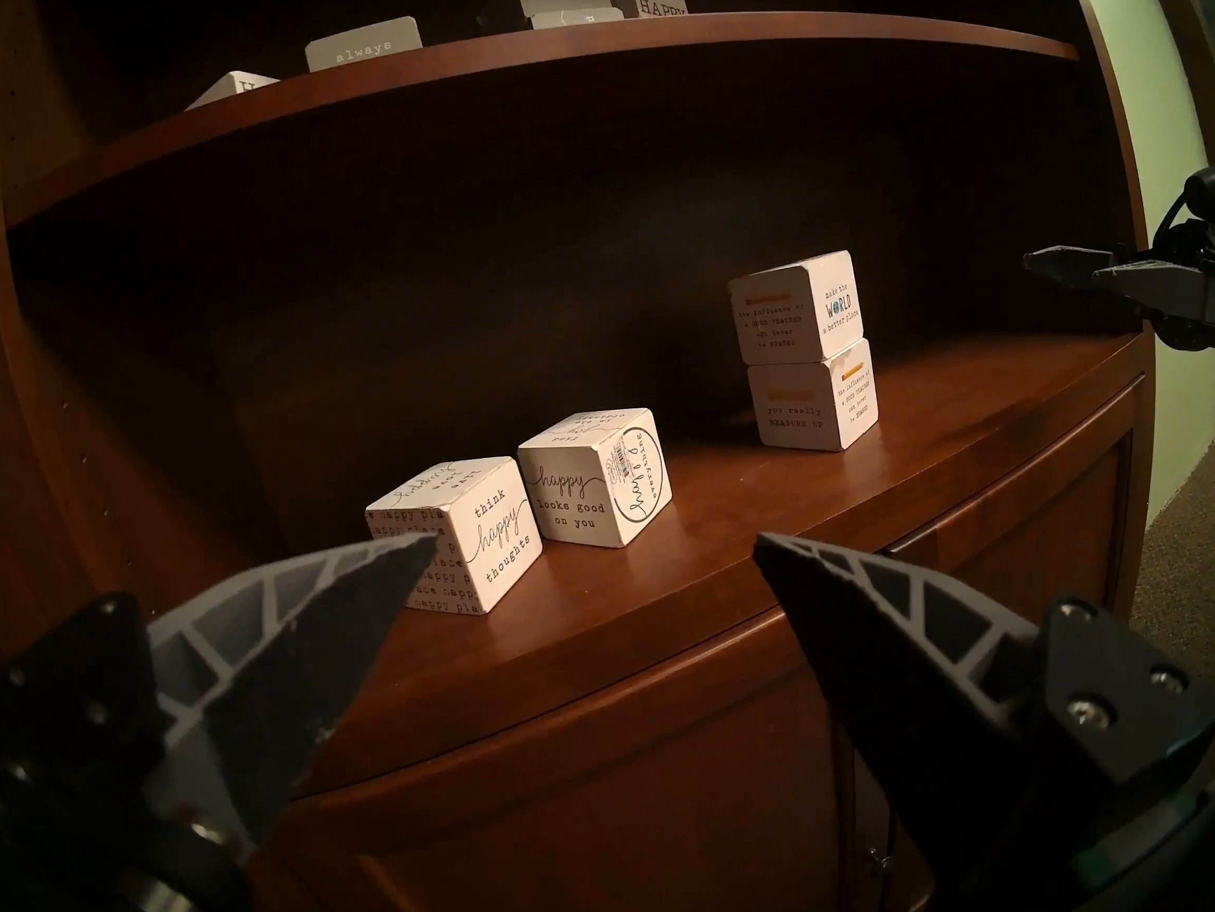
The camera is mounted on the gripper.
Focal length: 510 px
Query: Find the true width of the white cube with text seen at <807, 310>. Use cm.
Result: 10.1
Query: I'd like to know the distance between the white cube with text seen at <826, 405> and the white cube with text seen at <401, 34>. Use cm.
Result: 40.3
